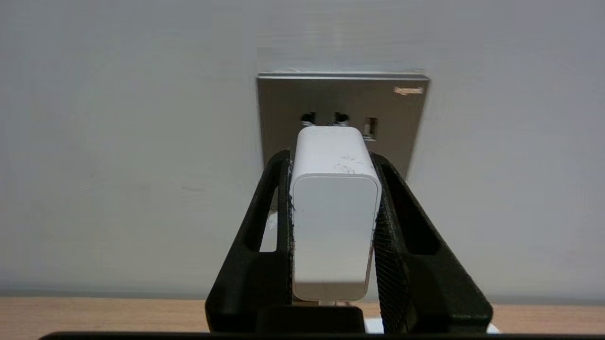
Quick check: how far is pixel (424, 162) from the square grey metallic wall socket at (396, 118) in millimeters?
46
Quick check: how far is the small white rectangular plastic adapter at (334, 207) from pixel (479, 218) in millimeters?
186
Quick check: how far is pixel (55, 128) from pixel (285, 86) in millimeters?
152
